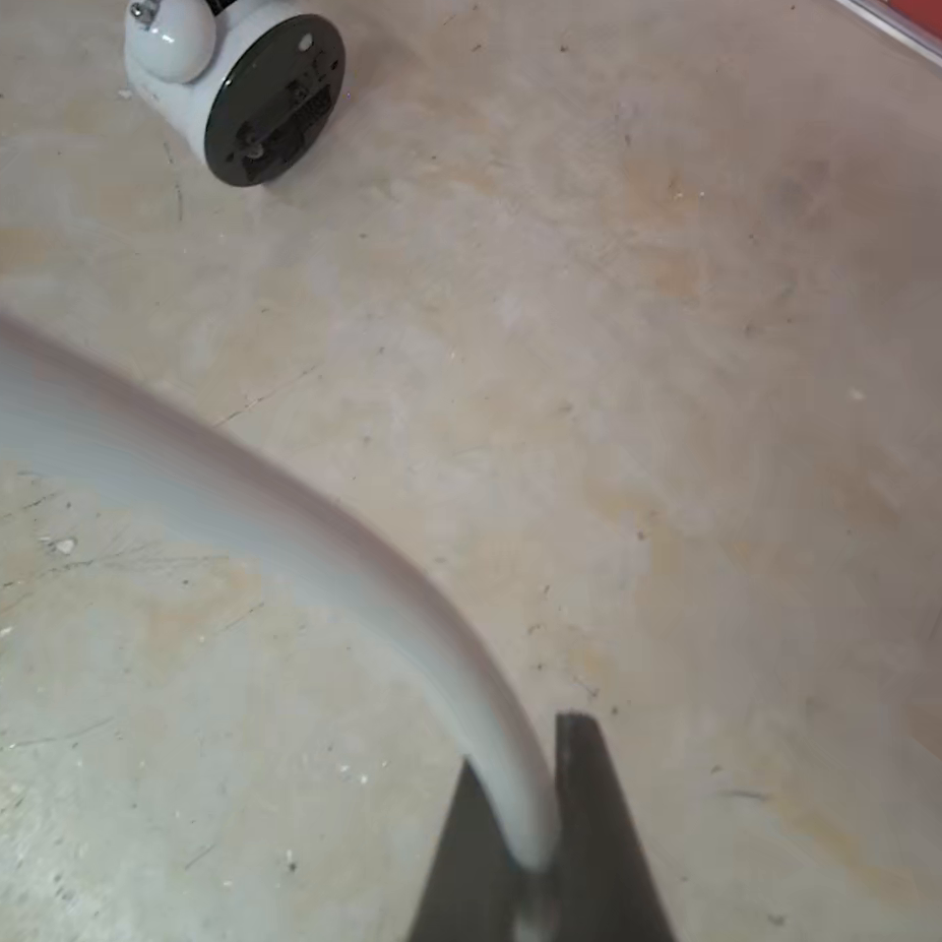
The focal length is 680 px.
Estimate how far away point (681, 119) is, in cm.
36.2
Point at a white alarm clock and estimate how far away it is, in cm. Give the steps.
Pixel: (233, 58)
Edge pixels: (141, 96), (303, 8)
Apparent size = √((303 − 141)² + (96 − 8)²) = 184 px
Physical size ≈ 7.4 cm
Depth = focal length × physical size / apparent size = 680 × 7.4 / 184 = 27.3 cm
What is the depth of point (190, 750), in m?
0.245
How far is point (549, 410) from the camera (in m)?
0.298
